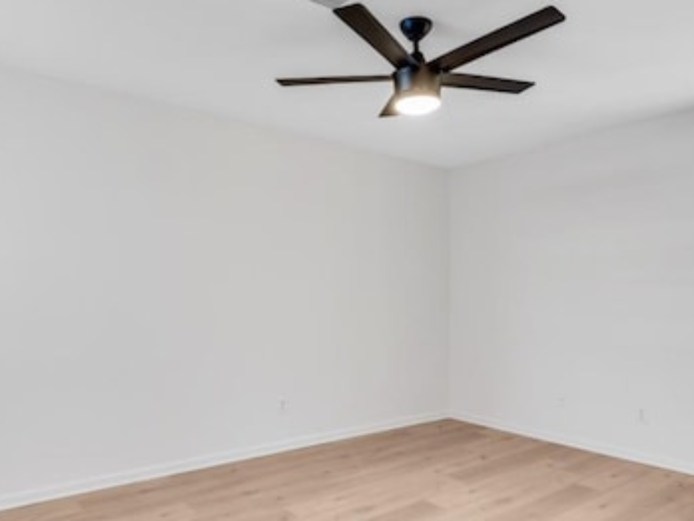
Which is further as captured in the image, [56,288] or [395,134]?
[395,134]

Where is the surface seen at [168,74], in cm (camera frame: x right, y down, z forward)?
(-111, -114, 347)

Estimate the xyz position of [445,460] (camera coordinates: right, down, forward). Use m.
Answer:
(0.77, 1.58, 4.23)

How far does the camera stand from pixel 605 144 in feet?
15.2

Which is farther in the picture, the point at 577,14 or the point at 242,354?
the point at 242,354

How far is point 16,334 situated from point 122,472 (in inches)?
45.1

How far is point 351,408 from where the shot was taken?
4974 mm

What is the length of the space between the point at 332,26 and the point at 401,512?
273 centimetres

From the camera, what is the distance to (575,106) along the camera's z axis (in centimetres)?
405

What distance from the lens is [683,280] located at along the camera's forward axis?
4101 millimetres

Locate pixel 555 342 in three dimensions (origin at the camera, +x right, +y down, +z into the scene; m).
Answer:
(1.86, 0.74, 4.90)

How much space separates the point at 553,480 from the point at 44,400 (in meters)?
3.42

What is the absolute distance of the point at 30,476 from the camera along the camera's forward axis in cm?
327

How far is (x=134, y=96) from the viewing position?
3812 millimetres

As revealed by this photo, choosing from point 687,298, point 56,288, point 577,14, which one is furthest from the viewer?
point 687,298

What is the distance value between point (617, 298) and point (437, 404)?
2106mm

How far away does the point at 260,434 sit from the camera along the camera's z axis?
14.2 feet

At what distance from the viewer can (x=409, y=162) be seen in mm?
5584

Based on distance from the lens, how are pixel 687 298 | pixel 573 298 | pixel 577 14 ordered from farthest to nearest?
pixel 573 298 → pixel 687 298 → pixel 577 14

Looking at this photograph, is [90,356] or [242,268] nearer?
[90,356]

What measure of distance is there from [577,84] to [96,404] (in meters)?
3.75

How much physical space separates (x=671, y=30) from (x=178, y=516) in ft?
12.3

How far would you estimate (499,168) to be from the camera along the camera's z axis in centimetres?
546
